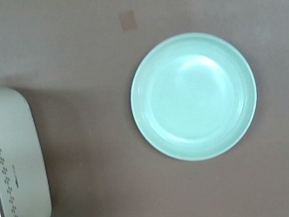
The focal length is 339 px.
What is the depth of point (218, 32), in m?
0.539
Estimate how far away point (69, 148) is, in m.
0.575
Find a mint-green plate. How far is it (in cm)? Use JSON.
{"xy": [194, 97], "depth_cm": 55.0}
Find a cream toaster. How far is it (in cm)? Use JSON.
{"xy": [11, 163], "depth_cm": 45.2}
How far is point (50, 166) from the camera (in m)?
0.581
